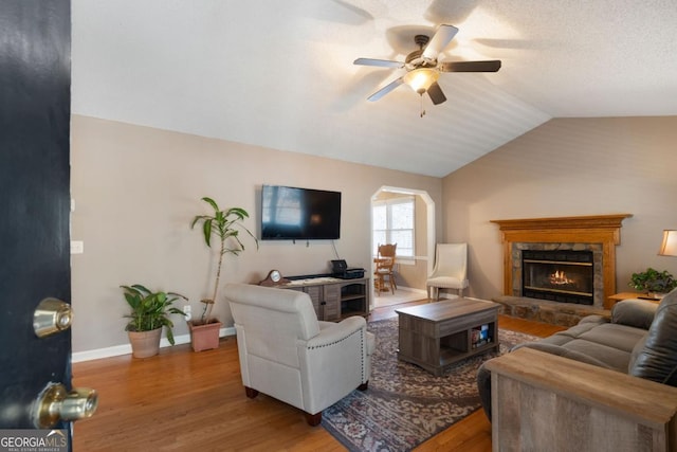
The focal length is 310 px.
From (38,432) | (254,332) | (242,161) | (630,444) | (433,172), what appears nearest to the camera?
(38,432)

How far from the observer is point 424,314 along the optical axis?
9.68ft

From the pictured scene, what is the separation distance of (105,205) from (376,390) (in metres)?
3.24

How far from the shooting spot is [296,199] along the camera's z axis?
4.42 metres

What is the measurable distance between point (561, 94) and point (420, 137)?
178 centimetres

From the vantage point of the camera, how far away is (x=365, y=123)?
4242 mm

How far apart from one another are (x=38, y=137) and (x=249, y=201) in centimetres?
374

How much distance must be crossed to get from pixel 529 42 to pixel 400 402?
3.07 metres

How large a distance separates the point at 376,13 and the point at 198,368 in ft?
11.3

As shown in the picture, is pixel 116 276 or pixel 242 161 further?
pixel 242 161

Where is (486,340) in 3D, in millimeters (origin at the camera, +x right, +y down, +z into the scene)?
(1563, 1210, 3318)

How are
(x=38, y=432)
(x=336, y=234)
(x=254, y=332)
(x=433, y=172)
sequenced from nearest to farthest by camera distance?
(x=38, y=432), (x=254, y=332), (x=336, y=234), (x=433, y=172)

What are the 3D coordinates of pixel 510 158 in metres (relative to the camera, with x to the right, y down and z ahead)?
(2.97, -1.17, 5.41)

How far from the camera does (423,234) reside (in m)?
6.90

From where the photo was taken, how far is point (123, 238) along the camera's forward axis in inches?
133

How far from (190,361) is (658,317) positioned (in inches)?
139

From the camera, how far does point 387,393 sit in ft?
8.09

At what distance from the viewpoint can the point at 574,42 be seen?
8.18 feet

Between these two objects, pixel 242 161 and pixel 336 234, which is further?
pixel 336 234

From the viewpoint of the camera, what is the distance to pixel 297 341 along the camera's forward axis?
2.01 m

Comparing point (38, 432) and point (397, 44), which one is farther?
point (397, 44)

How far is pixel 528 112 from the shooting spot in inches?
182

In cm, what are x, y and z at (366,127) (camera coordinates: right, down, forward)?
(39, -136, 434)
